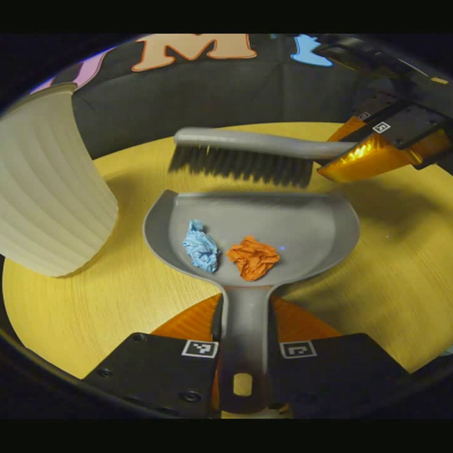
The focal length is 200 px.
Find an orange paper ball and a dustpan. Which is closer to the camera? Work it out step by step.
Orange paper ball: at (253, 257), depth ≈ 18.1 cm
Dustpan: at (287, 220), depth ≈ 22.0 cm
Comparison: 18.1 < 22.0
Answer: orange paper ball
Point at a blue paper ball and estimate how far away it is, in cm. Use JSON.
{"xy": [201, 245], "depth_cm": 19.1}
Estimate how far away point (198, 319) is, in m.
0.102
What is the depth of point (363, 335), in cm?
7.1
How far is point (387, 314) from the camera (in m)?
0.152
